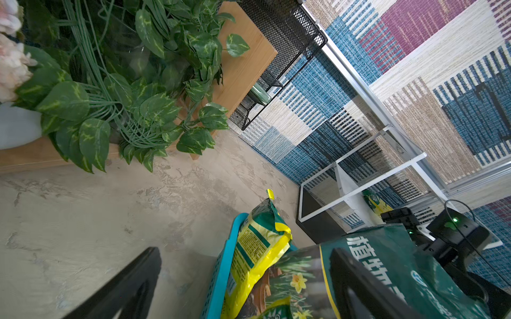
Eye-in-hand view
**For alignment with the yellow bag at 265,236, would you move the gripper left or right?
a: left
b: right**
b

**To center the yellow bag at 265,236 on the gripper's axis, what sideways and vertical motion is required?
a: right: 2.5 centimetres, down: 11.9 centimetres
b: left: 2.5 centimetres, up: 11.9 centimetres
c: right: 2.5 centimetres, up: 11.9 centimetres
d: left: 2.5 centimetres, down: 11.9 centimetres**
a

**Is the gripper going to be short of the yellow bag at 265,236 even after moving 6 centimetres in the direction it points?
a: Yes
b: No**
a

